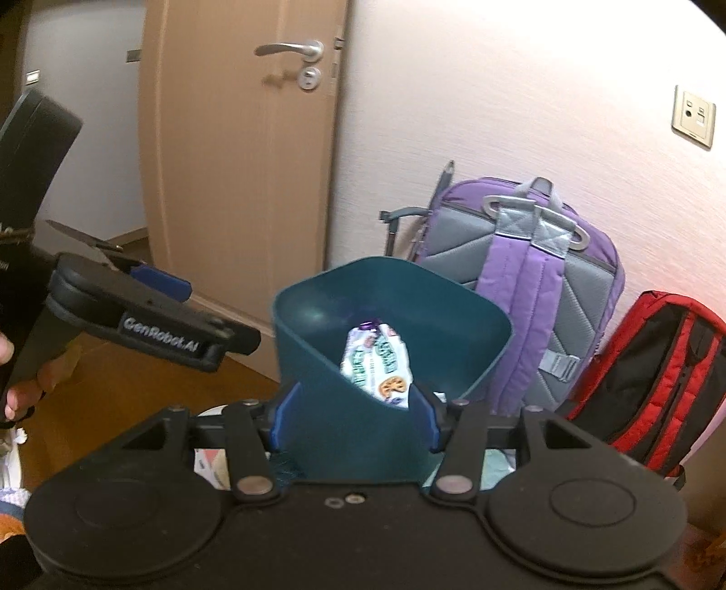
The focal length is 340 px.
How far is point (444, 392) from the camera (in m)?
0.48
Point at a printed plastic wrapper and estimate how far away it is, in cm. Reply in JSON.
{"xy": [374, 361], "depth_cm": 46.8}
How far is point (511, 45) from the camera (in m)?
0.42
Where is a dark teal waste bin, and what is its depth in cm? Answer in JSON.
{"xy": [341, 433], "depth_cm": 31.1}
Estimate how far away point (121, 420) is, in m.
0.88
